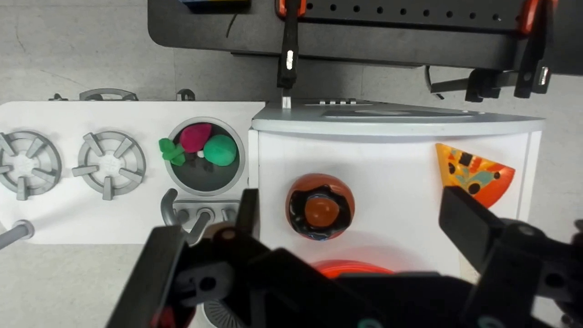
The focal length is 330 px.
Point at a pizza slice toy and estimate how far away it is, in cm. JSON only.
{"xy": [475, 175], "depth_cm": 28.6}
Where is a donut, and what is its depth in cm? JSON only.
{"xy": [321, 209], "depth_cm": 28.2}
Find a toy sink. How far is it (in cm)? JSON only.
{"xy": [205, 175], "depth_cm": 72.0}
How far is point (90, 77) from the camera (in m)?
1.083
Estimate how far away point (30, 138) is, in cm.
66.1
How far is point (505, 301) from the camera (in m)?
0.075
